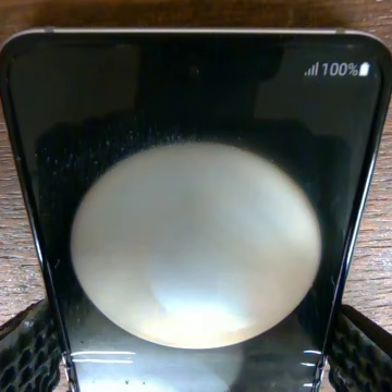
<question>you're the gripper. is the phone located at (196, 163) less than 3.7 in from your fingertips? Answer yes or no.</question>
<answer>Yes.</answer>
